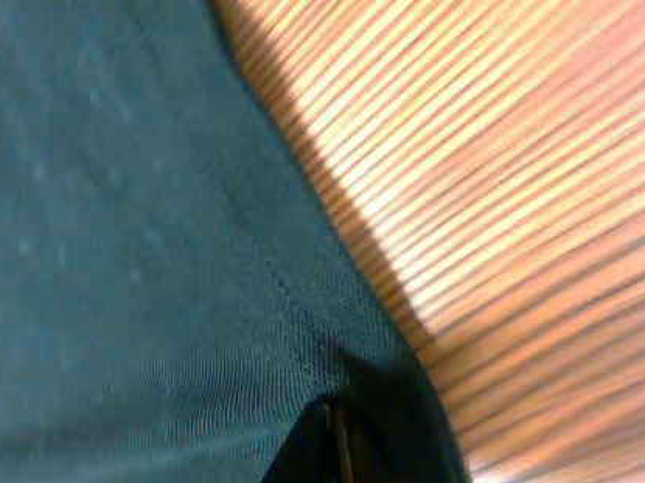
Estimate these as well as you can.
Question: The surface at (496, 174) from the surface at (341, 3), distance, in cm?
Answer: 3.9 cm.

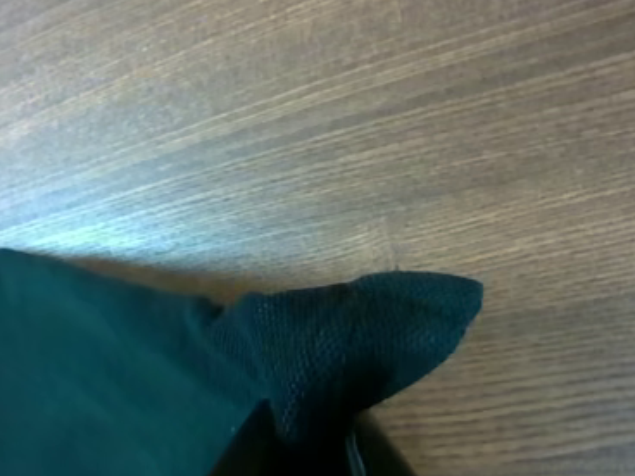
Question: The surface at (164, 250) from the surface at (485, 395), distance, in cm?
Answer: 16.1 cm.

